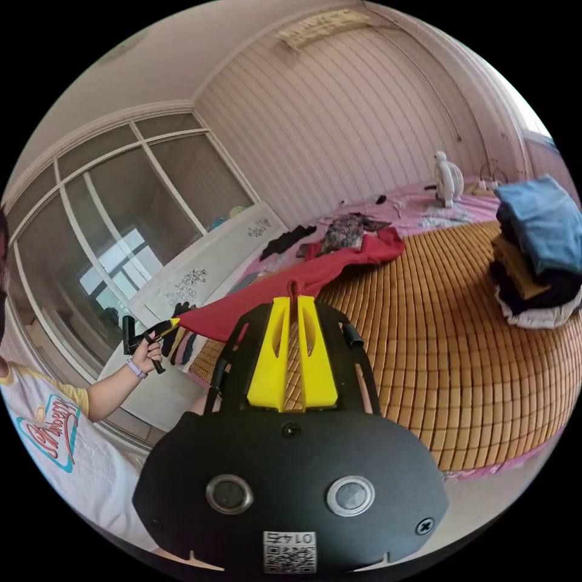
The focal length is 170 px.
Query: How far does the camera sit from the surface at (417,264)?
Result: 1.6 ft
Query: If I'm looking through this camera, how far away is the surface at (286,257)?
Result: 4.3 ft
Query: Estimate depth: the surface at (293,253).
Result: 4.3 ft
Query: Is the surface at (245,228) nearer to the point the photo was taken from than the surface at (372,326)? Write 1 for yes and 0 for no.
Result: 0
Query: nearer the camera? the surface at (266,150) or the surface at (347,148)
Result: The surface at (347,148)
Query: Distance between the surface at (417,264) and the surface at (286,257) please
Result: 3.2 ft
